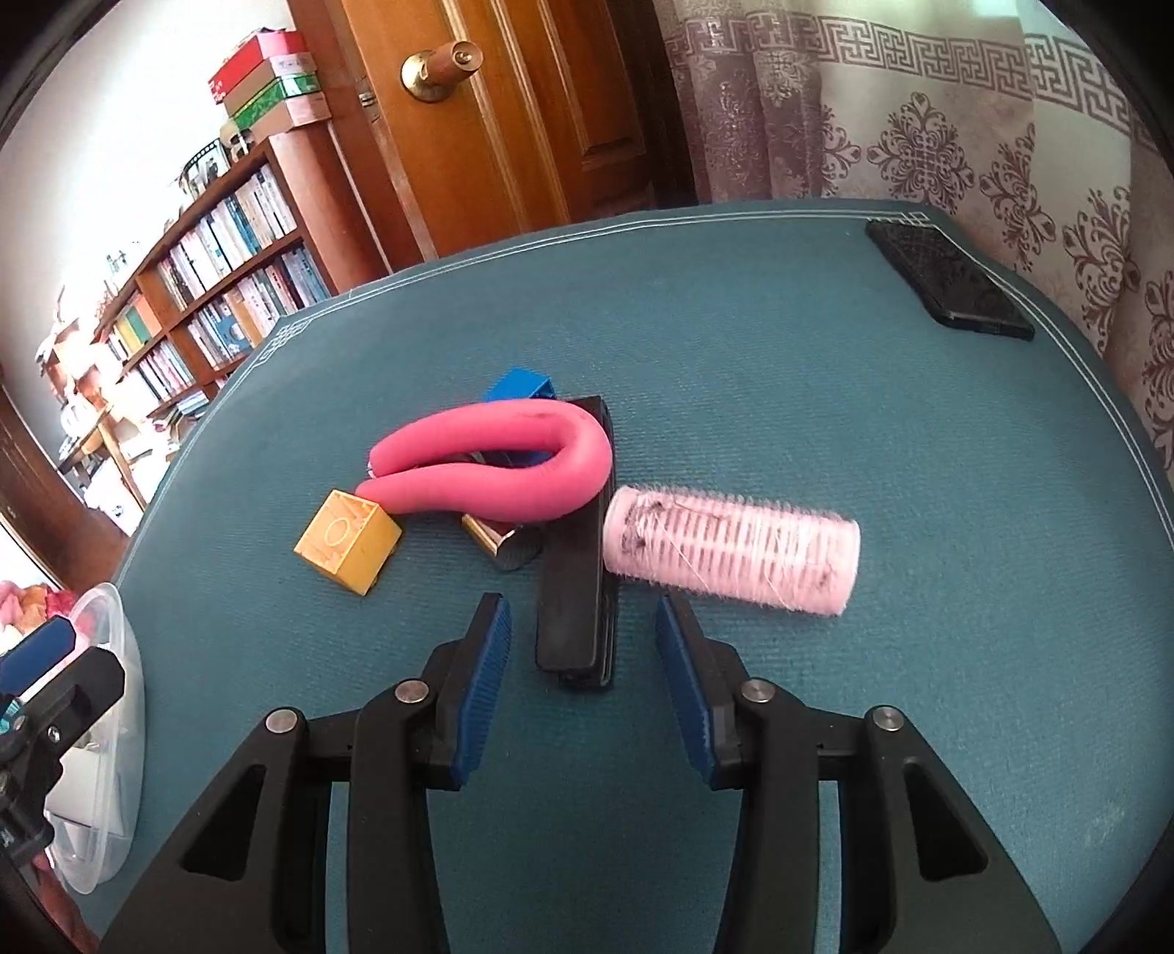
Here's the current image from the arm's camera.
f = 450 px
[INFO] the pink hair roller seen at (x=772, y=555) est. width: 0.027 meters
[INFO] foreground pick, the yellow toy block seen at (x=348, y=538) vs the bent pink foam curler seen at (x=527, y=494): the bent pink foam curler
